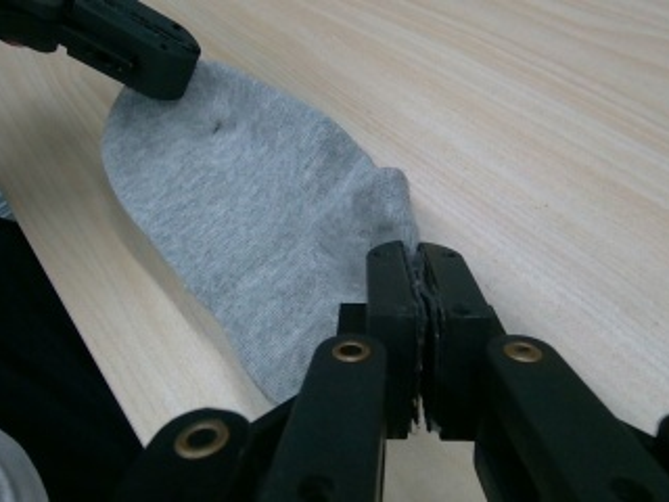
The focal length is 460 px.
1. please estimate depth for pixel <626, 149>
approx. 170 mm
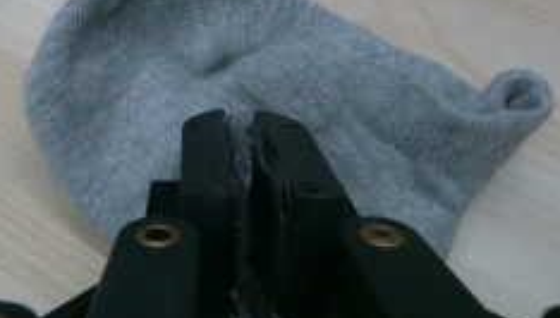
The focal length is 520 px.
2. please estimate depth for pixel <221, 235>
approx. 75 mm
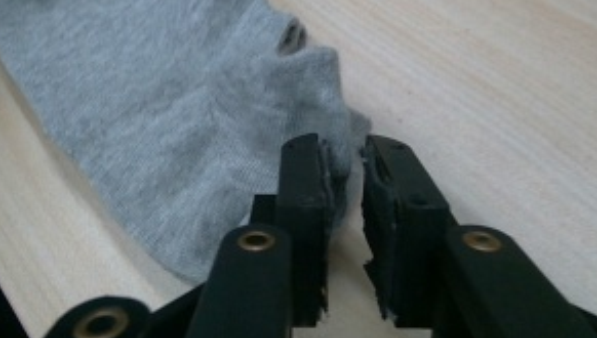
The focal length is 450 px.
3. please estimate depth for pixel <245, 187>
approx. 115 mm
